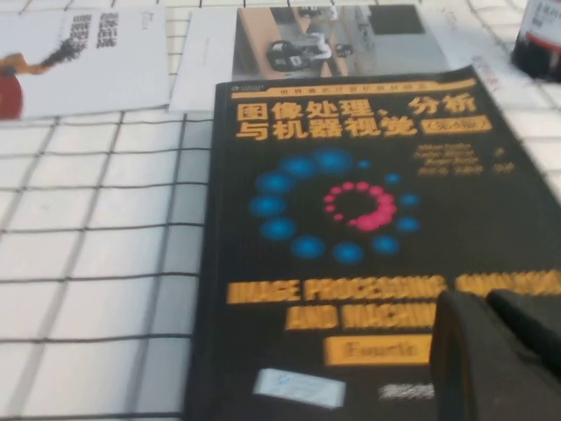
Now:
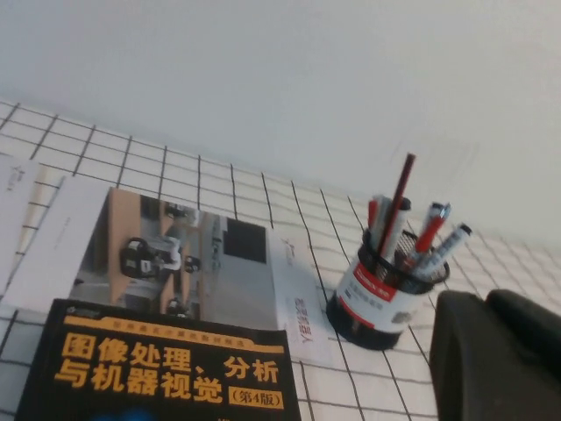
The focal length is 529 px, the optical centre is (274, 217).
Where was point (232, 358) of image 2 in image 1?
[417, 98]
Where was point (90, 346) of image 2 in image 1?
[264, 110]
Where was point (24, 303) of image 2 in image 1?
[190, 106]
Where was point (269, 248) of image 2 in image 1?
[425, 20]
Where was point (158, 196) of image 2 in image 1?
[288, 5]
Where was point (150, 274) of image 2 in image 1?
[302, 66]
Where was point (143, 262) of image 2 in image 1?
[292, 58]
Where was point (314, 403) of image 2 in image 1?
[524, 137]
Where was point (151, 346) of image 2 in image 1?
[324, 102]
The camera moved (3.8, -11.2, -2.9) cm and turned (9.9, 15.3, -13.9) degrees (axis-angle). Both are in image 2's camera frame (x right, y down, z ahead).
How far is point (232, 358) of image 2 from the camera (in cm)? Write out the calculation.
Match in image 1: (417, 98)
Lens distortion: small
With the camera's turn undone = (417, 98) rotated by (-9.9, -15.3, 13.9) degrees = (284, 213)
Disparity in y = 213 - 358 = -145 px
Pixels from centre = 213 - 217 = -4 px
Depth = (focal length · move down - pixels from centre · move ahead) / disparity = (529 · (-11.2) - (-4) · (-2.9)) / (-145) = (-5924.8 - 11.6) / (-145) = -5936.4 / (-145) = 40.9 cm
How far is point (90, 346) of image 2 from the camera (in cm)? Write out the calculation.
Match in image 1: (264, 110)
Lens distortion: small
With the camera's turn undone = (264, 110) rotated by (-9.9, -15.3, 13.9) degrees = (137, 184)
Disparity in y = 184 - 346 = -162 px
Pixels from centre = 184 - 217 = -33 px
Depth = (focal length · move down - pixels from centre · move ahead) / disparity = (529 · (-11.2) - (-33) · (-2.9)) / (-162) = (-5924.8 - 95.7) / (-162) = -6020.5 / (-162) = 37.2 cm
